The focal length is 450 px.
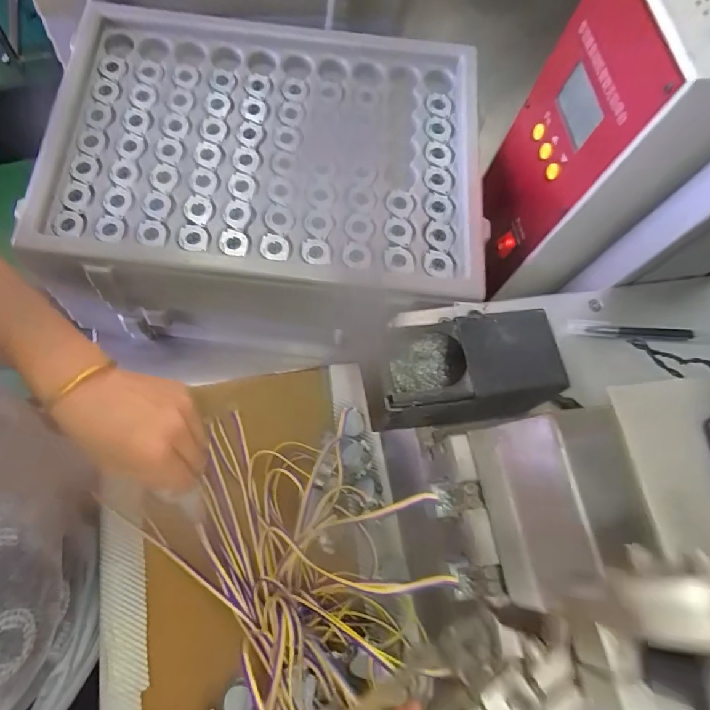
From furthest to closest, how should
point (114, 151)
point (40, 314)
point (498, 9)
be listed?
point (498, 9)
point (114, 151)
point (40, 314)

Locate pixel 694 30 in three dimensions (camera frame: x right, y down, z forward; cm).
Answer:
(18.9, -18.3, 30.0)

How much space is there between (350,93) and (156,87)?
19.3 cm

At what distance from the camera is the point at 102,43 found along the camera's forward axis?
44.0cm

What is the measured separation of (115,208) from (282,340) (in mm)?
210

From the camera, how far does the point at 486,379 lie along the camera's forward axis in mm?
284

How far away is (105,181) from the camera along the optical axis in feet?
1.282

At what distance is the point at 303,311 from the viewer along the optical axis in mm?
420

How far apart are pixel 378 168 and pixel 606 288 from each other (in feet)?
0.734

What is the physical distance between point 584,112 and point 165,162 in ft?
1.142

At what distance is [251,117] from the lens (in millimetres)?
443

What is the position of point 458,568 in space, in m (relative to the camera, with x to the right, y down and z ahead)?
(0.055, 0.119, 0.255)

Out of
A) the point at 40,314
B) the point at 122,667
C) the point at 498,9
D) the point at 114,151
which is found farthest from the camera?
the point at 498,9

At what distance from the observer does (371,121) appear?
1.560 ft

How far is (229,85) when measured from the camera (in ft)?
1.495

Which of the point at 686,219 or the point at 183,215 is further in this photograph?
the point at 183,215

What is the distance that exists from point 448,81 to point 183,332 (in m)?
0.383

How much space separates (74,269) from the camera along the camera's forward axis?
0.363 metres

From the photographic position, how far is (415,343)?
316mm

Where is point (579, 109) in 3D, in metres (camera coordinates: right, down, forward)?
(0.167, -0.186, 0.389)

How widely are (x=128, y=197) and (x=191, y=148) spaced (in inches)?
2.99

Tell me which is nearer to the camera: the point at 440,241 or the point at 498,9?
the point at 440,241

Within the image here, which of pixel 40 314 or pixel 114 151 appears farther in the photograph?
pixel 114 151
